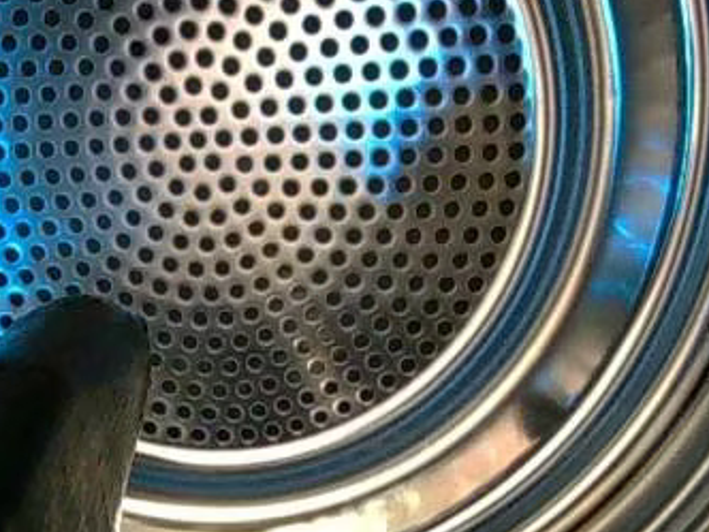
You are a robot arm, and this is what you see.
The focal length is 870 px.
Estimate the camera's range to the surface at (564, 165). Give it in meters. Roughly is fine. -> 0.43
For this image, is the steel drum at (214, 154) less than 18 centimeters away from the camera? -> no
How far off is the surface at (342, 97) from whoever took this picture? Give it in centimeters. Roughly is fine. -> 43
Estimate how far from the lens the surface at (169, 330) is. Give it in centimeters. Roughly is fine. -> 46
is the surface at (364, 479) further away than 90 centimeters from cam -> no
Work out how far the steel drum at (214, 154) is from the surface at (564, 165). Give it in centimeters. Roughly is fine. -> 17
